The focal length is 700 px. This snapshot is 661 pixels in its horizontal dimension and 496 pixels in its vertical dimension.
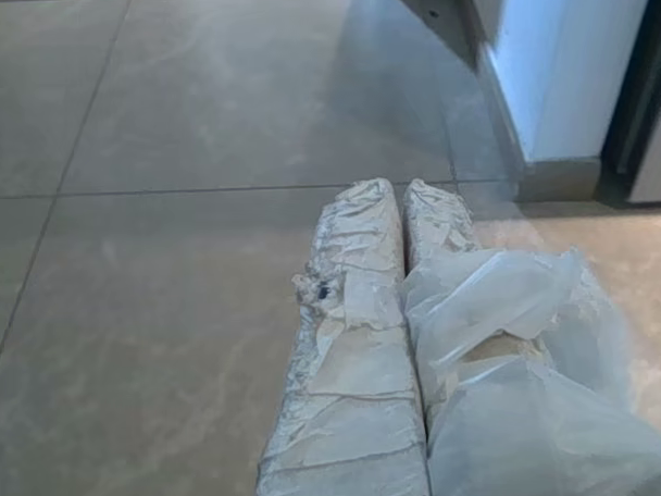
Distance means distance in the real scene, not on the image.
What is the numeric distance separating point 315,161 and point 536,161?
1.129 feet

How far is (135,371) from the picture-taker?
2.874 ft

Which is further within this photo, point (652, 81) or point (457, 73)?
point (457, 73)

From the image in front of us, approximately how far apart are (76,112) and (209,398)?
2.131 feet

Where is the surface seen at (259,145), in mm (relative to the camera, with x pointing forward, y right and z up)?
(1162, -119, 170)

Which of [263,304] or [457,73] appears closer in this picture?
[263,304]

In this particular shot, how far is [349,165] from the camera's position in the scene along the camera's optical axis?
1.119m

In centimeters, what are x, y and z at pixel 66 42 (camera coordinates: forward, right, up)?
(139.7, -52.7, 40.8)

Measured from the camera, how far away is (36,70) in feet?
4.376

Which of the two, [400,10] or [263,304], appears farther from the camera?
[400,10]

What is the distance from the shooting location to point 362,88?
1262 millimetres

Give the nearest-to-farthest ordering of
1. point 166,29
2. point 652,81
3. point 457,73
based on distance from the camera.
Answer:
point 652,81, point 457,73, point 166,29

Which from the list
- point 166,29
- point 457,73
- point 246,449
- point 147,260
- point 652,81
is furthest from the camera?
point 166,29

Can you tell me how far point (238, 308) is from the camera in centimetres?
93.7

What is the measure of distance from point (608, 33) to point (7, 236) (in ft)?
2.877

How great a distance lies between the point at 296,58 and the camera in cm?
133.4

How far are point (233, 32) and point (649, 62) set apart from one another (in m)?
0.823

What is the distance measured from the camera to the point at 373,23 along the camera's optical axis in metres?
1.412

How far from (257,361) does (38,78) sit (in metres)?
0.781

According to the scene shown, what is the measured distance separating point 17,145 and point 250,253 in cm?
48.6

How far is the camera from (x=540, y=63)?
3.074 feet

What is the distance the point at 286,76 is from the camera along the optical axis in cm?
129.1

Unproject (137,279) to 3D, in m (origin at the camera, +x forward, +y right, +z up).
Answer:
(0.976, -0.268, -0.043)
